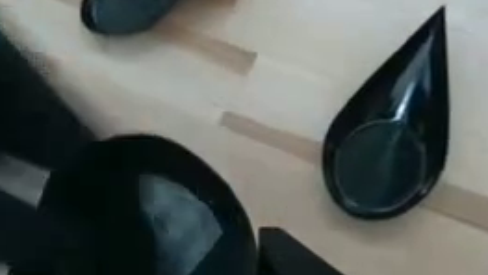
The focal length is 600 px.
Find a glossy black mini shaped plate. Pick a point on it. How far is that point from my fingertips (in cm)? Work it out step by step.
Where the fingertips would meet: at (258, 260), depth ≈ 11.0 cm
Glossy black mini shaped plate: at (386, 140), depth ≈ 26.1 cm
Forward = object depth - fingertip depth = 26.1 - 11.0 = 15.1 cm
Right of the fingertips ≈ 7.0 cm
Down from the fingertips ≈ -2.5 cm
Total distance = √(forward² + right² + down²) = √(15.1² + 7.0² + (-2.5)²) = 16.8 cm
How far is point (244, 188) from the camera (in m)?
0.28
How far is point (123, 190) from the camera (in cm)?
12.3
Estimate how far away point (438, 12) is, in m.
0.27
